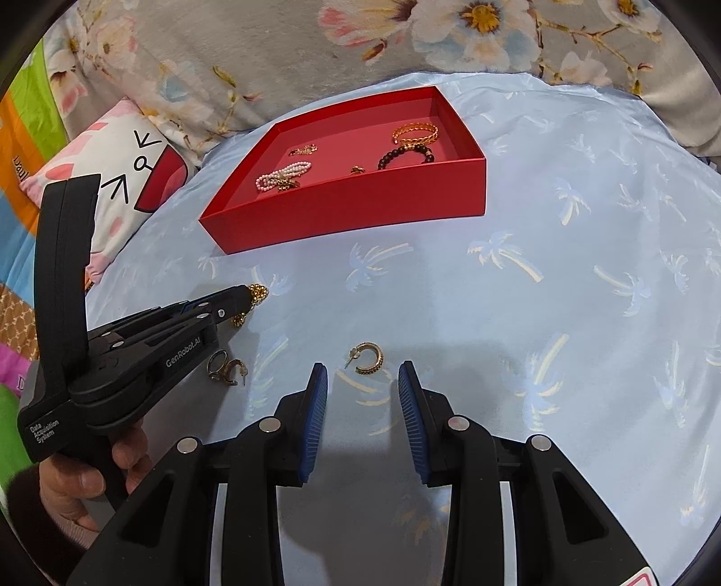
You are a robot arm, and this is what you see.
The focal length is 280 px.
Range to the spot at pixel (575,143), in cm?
Around 20.1 cm
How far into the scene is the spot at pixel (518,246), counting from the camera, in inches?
Around 6.6 in
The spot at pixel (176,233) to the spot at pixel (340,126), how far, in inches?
Around 11.2 in
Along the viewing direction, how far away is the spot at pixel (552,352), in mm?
Around 121 mm
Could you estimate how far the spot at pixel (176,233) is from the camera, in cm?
Around 33.2 cm
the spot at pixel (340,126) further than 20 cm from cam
Yes
